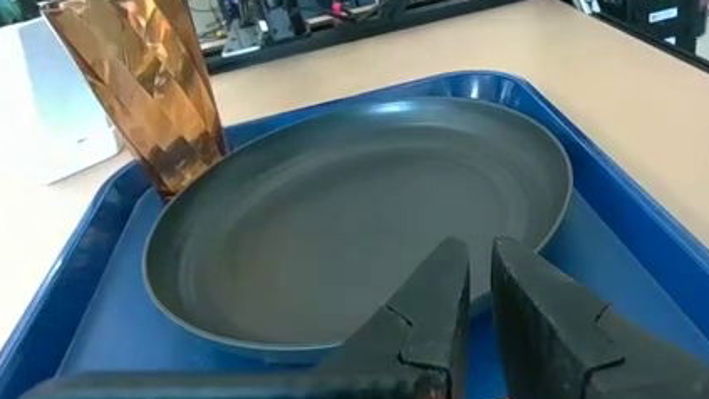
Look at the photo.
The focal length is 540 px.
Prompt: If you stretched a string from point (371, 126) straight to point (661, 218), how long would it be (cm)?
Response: About 24.0 cm, straight-line.

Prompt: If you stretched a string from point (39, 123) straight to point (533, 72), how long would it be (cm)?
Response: About 46.2 cm, straight-line.

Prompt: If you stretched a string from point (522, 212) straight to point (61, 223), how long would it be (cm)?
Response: About 37.8 cm, straight-line.

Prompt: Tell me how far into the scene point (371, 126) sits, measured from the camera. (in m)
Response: 0.440 m.

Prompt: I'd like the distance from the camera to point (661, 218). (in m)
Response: Its depth is about 0.258 m.

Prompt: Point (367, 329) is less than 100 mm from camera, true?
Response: yes

